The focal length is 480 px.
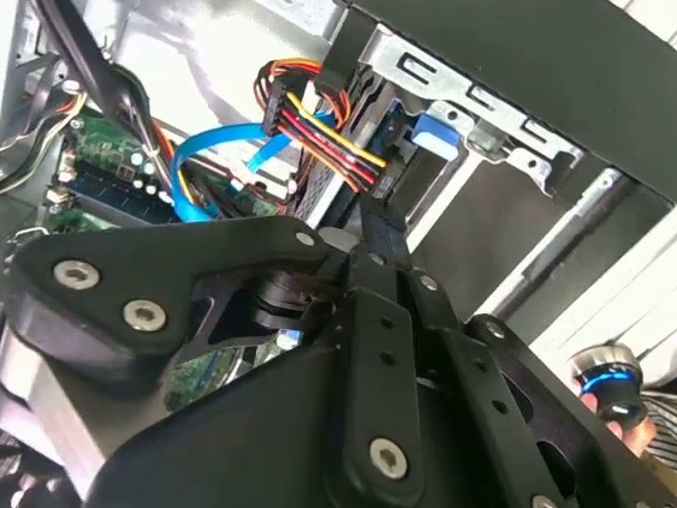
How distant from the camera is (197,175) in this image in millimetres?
278

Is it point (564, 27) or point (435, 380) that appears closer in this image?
point (435, 380)

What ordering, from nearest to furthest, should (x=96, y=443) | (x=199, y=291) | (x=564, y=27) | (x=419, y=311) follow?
(x=96, y=443)
(x=199, y=291)
(x=419, y=311)
(x=564, y=27)

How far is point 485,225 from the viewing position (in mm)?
263

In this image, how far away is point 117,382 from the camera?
68 mm

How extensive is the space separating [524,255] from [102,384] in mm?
163

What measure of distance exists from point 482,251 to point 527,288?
0.219 ft

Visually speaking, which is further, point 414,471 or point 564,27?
point 564,27

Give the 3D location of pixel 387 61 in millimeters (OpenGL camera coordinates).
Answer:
(15, 58, -144)

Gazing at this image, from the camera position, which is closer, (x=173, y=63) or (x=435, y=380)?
(x=435, y=380)

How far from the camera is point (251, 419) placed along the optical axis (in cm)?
6.7

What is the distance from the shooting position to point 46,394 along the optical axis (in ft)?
0.219

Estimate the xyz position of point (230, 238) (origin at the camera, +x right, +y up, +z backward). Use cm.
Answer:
(-2.2, 0.3, -9.9)

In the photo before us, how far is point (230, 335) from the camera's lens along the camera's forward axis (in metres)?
0.103

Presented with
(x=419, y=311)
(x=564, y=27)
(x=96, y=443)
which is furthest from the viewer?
(x=564, y=27)

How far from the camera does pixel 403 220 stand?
15.7cm

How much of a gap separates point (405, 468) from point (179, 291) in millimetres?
45

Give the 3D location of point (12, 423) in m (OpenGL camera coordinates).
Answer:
(-0.052, -0.027, -0.075)

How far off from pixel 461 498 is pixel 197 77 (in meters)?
0.304

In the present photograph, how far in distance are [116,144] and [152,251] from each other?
0.892 ft

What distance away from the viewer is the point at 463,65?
0.140 metres

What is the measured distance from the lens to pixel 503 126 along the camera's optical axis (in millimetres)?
155

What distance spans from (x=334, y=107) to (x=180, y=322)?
16.9 cm
